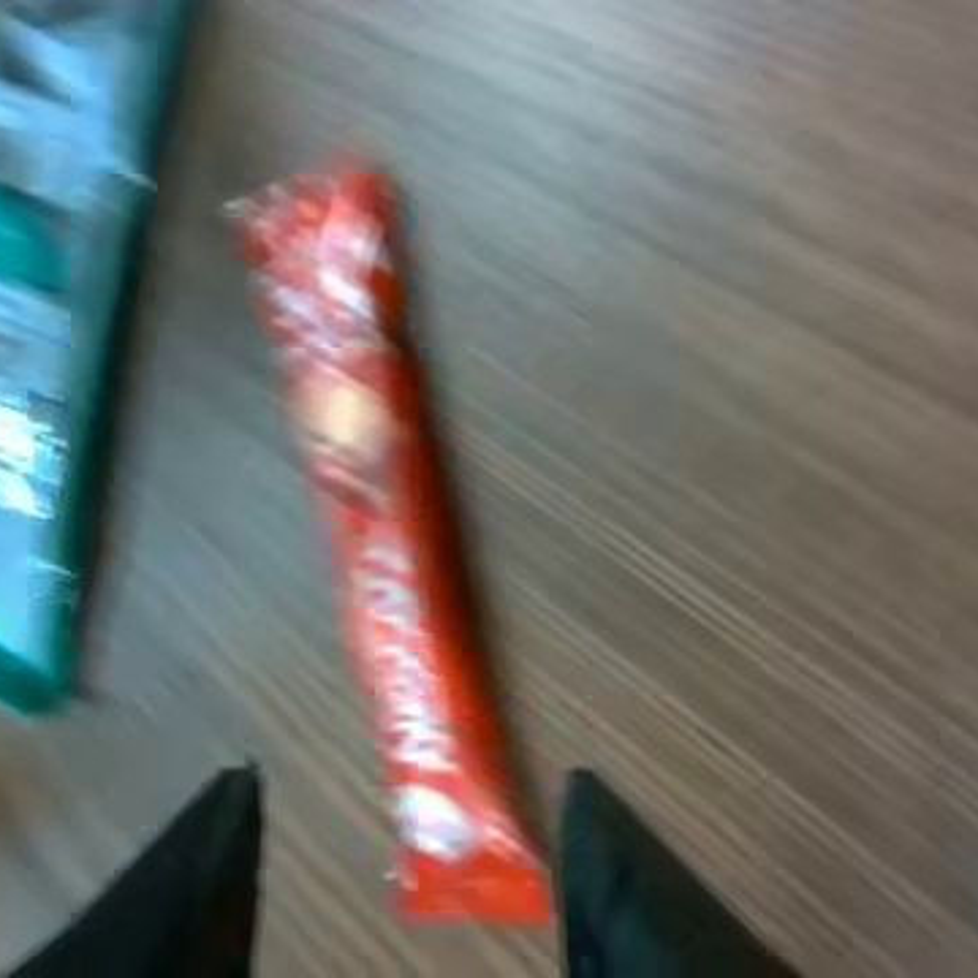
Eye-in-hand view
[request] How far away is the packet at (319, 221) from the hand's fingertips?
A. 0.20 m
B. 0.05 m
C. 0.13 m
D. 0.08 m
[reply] C.
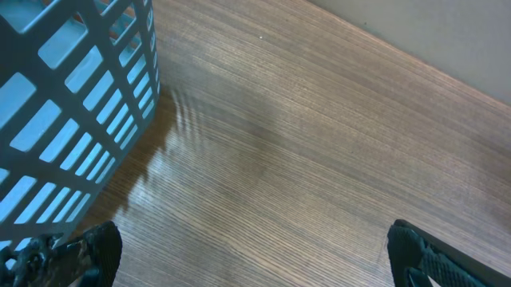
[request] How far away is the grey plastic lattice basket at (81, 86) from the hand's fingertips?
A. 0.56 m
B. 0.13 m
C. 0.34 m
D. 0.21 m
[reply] B.
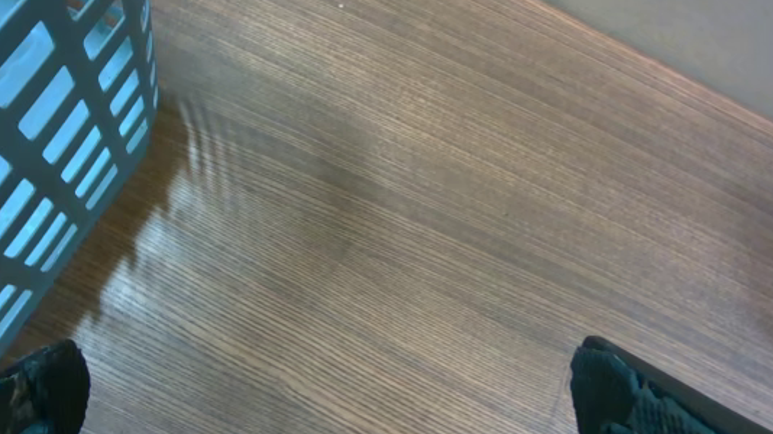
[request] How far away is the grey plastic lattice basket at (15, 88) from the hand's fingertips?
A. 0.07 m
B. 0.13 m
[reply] B.
